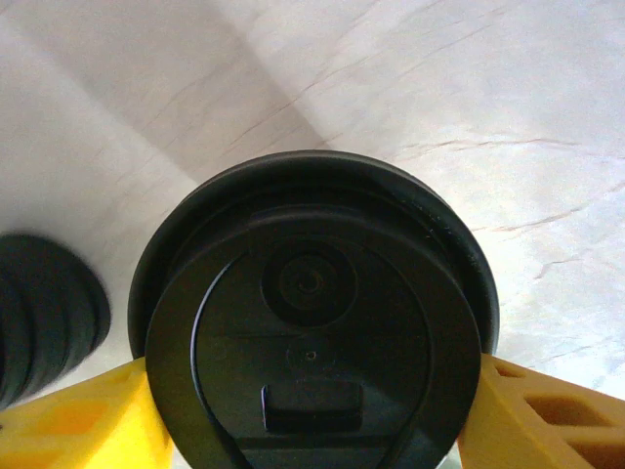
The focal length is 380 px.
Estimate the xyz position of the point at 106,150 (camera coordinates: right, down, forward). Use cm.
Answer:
(-10.5, -4.4, 20.0)

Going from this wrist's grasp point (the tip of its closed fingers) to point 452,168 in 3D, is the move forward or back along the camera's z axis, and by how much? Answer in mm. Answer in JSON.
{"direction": "forward", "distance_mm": 95}

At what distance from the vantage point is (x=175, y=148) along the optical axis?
0.196m

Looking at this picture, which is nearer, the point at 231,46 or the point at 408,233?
the point at 408,233

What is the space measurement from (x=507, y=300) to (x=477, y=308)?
138 millimetres

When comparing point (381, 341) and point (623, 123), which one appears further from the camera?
point (623, 123)

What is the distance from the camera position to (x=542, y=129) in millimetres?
178

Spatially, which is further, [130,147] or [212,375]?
[130,147]

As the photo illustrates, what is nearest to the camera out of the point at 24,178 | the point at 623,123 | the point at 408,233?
the point at 408,233

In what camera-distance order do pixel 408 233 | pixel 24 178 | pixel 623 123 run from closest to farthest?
pixel 408 233 < pixel 623 123 < pixel 24 178

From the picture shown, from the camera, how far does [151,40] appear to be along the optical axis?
0.179 metres

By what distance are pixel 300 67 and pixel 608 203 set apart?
16.4 cm

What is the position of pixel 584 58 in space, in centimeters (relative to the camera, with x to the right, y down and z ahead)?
(12.1, -7.8, 16.7)

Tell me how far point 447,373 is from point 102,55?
201 millimetres

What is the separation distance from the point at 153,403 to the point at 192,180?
0.140 metres

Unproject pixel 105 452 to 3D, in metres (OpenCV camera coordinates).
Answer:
(-0.033, 0.035, 0.061)

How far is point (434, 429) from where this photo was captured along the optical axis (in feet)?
0.274

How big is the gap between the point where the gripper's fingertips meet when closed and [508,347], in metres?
0.174

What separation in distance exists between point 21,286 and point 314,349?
0.558 ft

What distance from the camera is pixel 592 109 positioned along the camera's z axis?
17.3 centimetres

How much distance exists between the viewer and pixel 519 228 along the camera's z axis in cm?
19.5

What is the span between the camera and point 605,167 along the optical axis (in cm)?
18.2

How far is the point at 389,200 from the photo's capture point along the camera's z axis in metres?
0.086

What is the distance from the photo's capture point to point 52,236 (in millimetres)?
220

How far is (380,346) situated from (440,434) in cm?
2.5

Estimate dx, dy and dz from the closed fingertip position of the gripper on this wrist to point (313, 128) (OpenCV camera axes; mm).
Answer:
(1, -87, 94)

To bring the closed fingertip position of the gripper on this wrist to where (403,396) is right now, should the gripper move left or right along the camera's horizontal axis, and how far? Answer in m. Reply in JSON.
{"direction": "right", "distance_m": 0.019}
